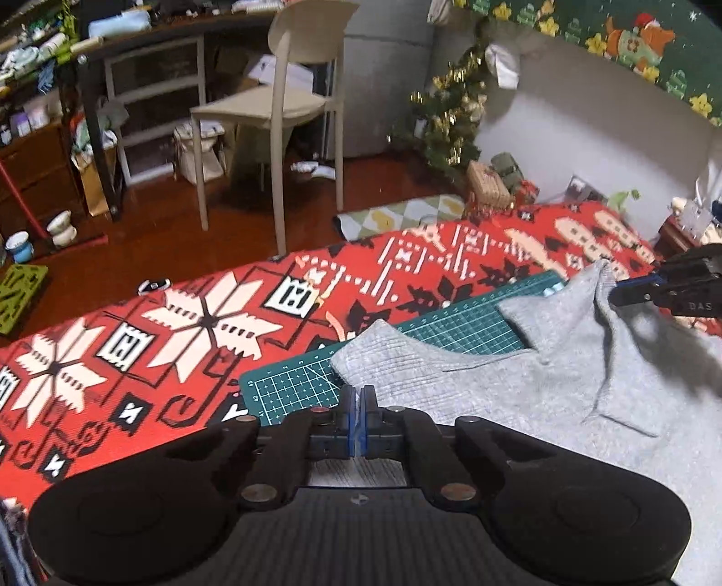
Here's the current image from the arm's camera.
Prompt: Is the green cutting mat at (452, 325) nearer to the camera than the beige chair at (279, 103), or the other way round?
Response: the green cutting mat

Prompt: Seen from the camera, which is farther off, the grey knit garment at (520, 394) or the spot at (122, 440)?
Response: the grey knit garment at (520, 394)

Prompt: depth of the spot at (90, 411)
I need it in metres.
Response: 0.152 m

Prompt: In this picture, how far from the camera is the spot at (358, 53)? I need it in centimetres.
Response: 116.0 cm

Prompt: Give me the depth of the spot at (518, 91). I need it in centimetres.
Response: 111.4 cm

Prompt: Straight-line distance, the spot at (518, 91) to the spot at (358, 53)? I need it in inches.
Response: 26.8 in

